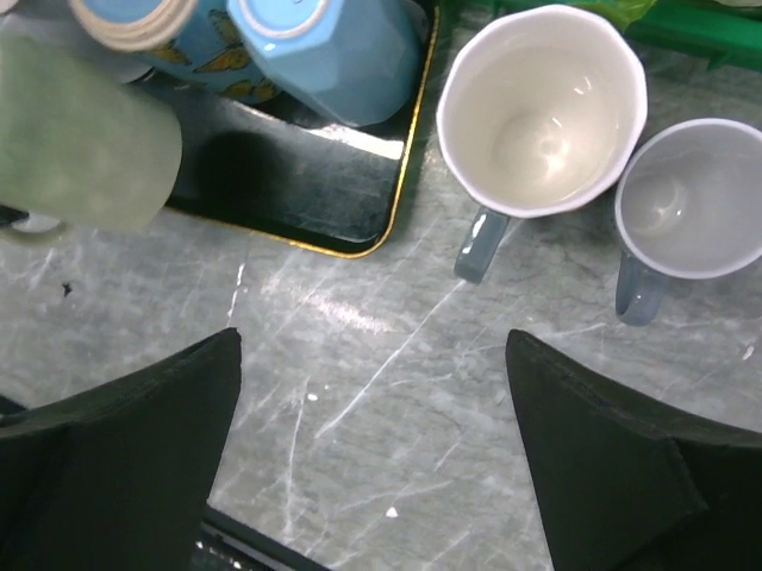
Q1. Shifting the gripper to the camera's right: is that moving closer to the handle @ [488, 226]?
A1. Yes.

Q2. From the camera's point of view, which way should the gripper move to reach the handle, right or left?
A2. Right.

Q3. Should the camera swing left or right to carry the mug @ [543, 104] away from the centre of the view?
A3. Left.

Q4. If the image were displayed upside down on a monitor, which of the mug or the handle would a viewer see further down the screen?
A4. The mug.

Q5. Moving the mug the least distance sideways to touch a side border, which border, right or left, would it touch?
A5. Right.

